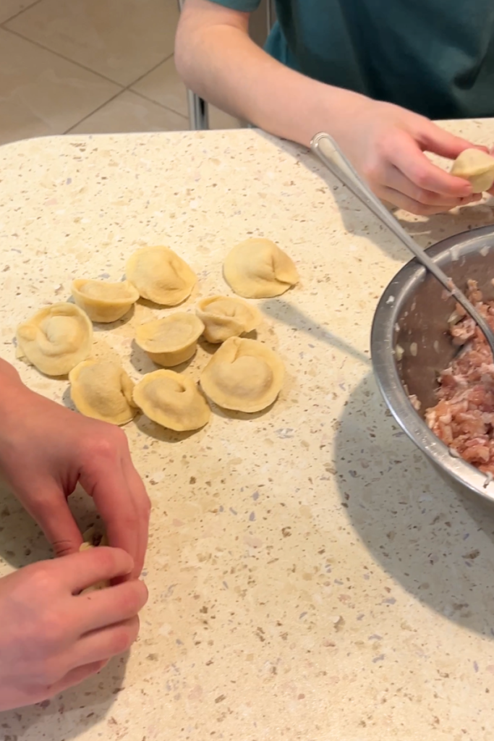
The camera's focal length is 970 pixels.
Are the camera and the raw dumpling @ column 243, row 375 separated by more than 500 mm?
Yes
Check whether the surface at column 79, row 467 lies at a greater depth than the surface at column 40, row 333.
No
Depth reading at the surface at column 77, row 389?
The depth is 649 mm.
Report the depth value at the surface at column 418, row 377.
It's roughly 644 mm from the lens.
